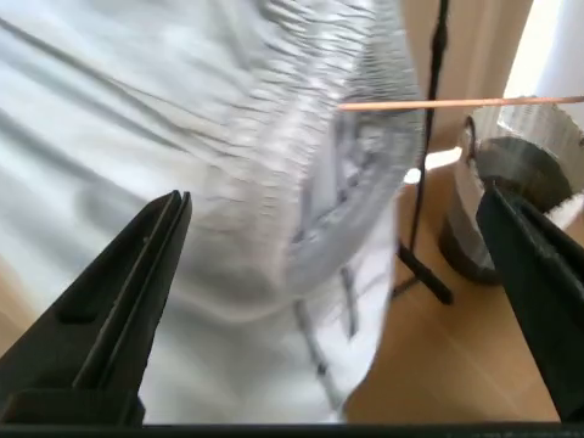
Which is nearer to us in this shot, pixel (507,369) or pixel (436,239)? -> pixel (507,369)
is the camera less than 200 centimeters away from pixel (510,332) -> yes
how far away is pixel (497,45) from the camera in this shot
(in centimetres) -> 124 centimeters
I need the actual distance from pixel (497,45) to pixel (436,239), not the on-screen one. (in centimetres) -> 66 centimeters
What is the distance between the camera and pixel (500,133), in centimetres? -> 117 centimeters
distance from camera to pixel (511,336), in centimetres? -> 116 centimeters
